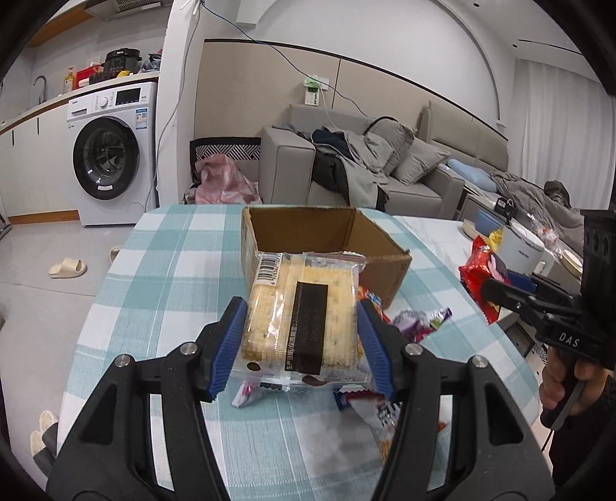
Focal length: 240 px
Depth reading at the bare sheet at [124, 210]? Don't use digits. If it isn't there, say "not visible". not visible
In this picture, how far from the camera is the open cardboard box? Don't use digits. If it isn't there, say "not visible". Forty-four centimetres.
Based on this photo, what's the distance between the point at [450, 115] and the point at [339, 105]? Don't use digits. One hundred twenty-two centimetres.
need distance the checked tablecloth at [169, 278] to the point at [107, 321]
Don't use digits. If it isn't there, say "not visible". Fourteen centimetres.
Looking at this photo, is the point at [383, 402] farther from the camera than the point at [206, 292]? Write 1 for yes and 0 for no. 0
